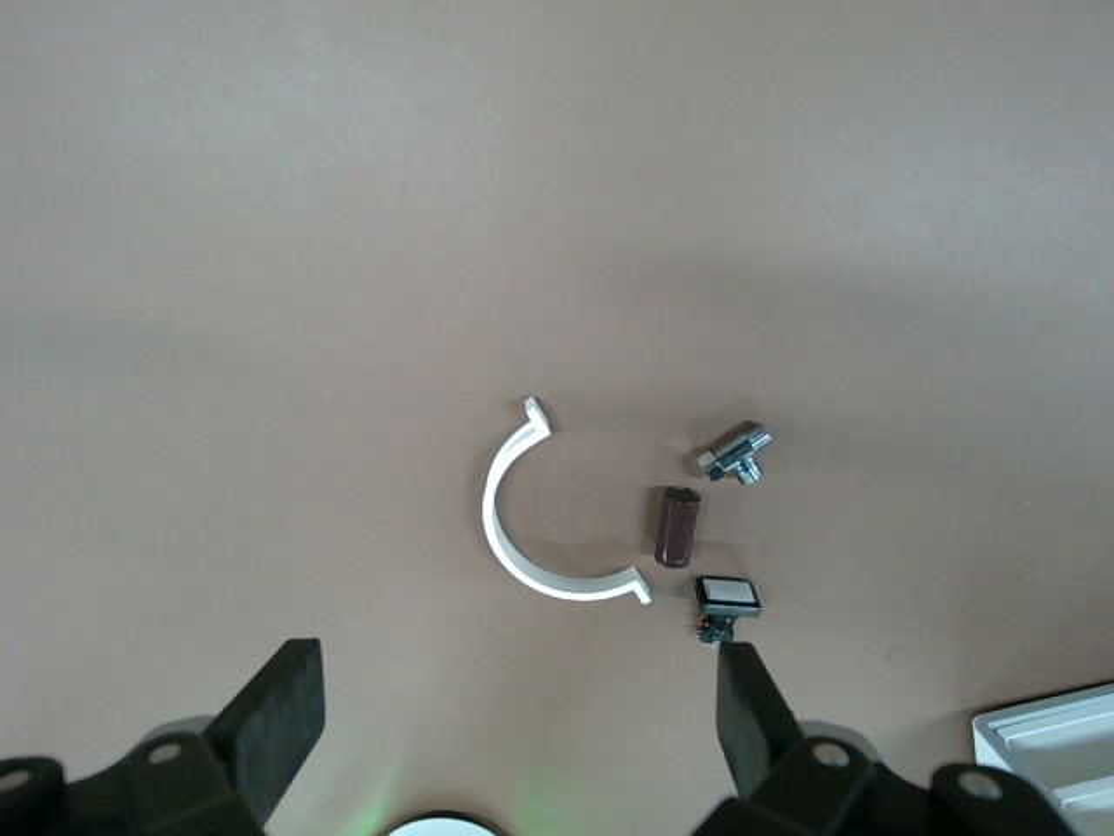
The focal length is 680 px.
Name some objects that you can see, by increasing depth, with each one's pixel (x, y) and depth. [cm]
- white curved plastic part: [536, 429]; 51.6 cm
- metal pipe fitting: [735, 457]; 52.9 cm
- dark brown cylinder: [679, 505]; 54.0 cm
- white plastic tray: [1064, 746]; 61.7 cm

